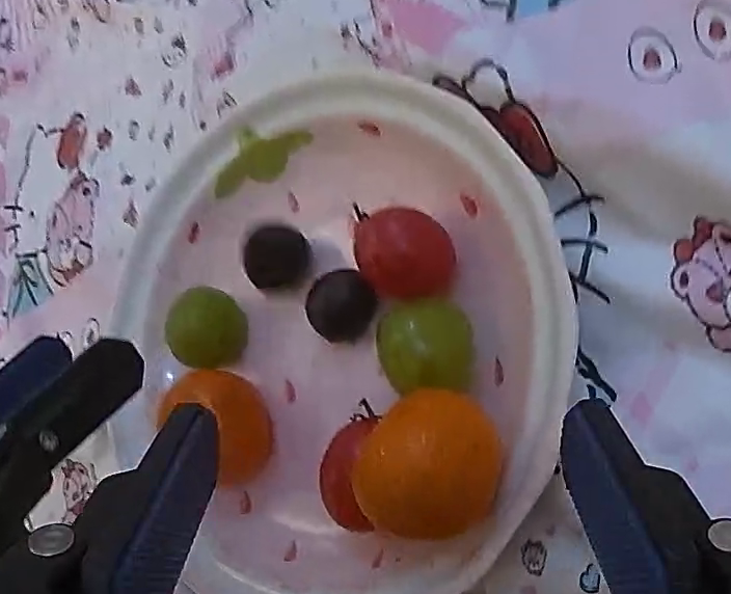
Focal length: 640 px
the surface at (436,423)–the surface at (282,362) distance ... 97 millimeters
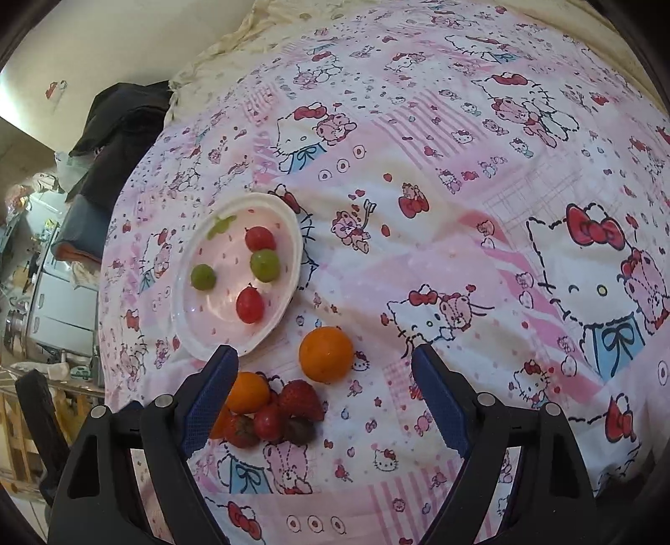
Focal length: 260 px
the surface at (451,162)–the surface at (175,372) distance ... 375 millimeters
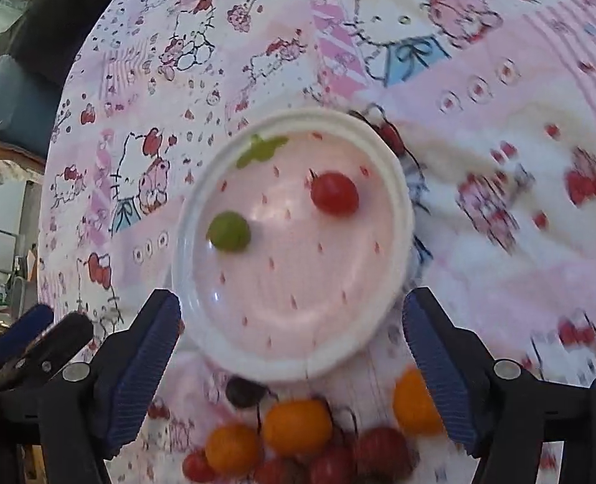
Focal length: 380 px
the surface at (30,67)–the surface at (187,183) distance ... 474 millimeters
